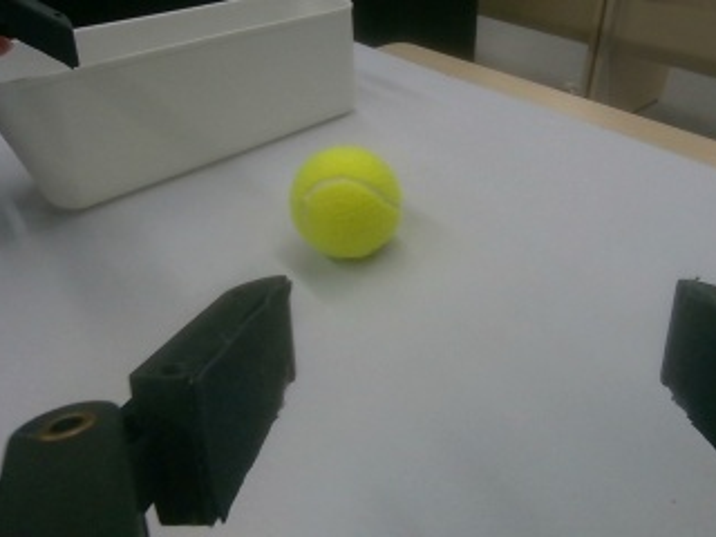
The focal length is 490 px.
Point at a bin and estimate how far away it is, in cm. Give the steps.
Pixel: (184, 101)
Endpoints: (6, 136), (352, 47)
Size in pixels = sqrt((352 - 6)^2 + (136 - 47)^2) = 357 px
Actual size: about 26.1 cm
Depth = focal length * actual size / size in pixels = 490 * 26.1 / 357 = 35.8 cm
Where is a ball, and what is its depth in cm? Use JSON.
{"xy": [345, 202], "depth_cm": 26.7}
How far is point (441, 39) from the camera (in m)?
1.568
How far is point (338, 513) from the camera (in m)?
0.192
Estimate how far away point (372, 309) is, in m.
0.276
